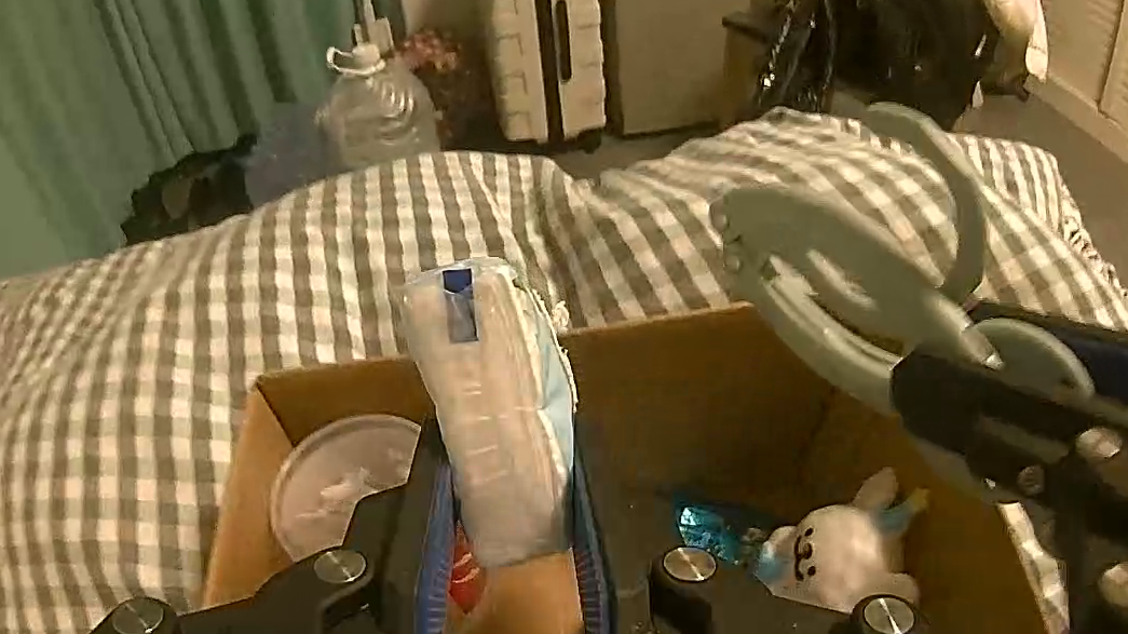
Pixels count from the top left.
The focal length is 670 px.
In the photo, the small white rabbit toy appears, relative to the soft tissue pack, more to the right.
Looking at the image, the small white rabbit toy is positioned relative to the soft tissue pack in this vertical direction: down.
Toward the small white rabbit toy at 840,542, the lidded plastic cup at 340,484 needs a camera-frame move of 6.0 in right, 0.7 in down and 0.8 in back.
toward the soft tissue pack, the camera-relative depth direction for the small white rabbit toy: closer
